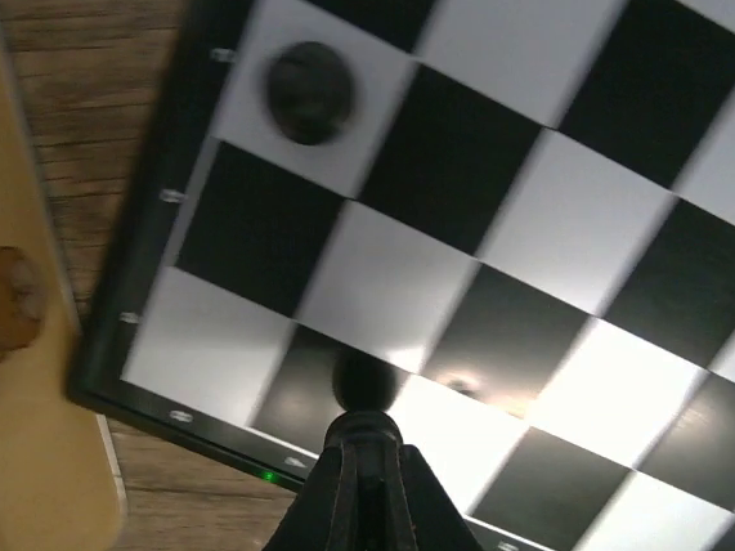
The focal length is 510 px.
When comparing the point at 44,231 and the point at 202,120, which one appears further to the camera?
the point at 44,231

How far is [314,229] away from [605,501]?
0.104 meters

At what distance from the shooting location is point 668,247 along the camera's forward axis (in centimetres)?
11.2

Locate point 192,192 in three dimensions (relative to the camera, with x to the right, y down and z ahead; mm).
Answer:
(-39, -18, 112)

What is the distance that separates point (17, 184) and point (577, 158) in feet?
0.423

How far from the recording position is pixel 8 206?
0.382ft

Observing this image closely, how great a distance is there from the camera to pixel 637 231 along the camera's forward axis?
11.2cm

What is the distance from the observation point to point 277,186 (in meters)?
0.111

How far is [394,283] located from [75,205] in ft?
0.278

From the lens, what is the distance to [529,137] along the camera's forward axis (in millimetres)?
107

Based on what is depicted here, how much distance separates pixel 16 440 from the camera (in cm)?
11.1

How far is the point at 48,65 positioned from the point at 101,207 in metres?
0.035

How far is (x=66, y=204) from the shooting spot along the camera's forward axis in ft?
0.425

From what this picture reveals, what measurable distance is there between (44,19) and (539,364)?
0.467ft

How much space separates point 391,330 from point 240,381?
0.040m

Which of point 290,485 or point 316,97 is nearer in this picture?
point 316,97

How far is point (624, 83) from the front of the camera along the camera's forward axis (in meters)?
0.104

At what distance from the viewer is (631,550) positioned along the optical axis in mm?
135

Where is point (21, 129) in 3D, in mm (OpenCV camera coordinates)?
(-84, -36, 123)

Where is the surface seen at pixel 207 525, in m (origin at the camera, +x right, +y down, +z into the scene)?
(-0.050, 0.079, 0.155)
